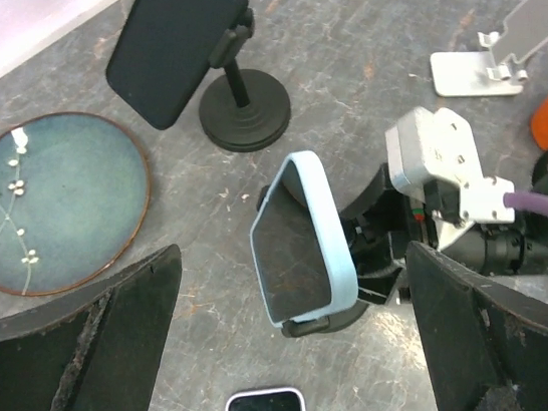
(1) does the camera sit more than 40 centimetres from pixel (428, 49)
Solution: Yes.
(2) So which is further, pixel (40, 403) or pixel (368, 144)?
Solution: Pixel (368, 144).
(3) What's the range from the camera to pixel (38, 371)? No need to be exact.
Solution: 7 centimetres.
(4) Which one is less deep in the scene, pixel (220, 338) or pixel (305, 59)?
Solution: Pixel (220, 338).
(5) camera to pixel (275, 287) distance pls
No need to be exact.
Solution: 25 centimetres.
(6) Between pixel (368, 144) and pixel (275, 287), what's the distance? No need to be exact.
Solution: 28 centimetres.
